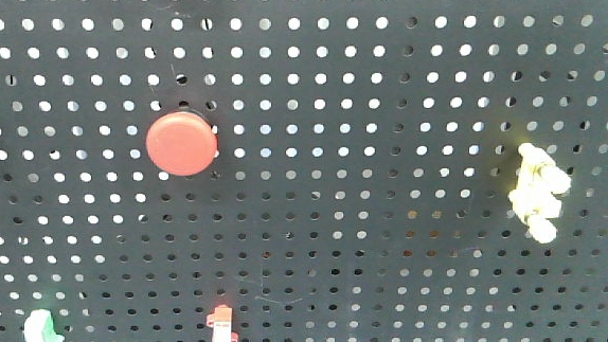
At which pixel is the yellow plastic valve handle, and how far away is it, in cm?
(535, 201), 30.0 cm
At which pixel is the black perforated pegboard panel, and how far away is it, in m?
(371, 73), 0.294 m
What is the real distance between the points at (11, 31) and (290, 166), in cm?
17.5
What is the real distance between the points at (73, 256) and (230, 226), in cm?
10.9
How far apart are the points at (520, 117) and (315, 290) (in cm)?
17.6
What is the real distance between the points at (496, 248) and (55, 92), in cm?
29.7
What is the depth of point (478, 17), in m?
0.282
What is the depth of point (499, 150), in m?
0.320
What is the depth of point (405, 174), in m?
0.325
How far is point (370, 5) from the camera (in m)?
0.278
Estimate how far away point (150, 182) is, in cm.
32.4
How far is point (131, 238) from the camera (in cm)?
34.1
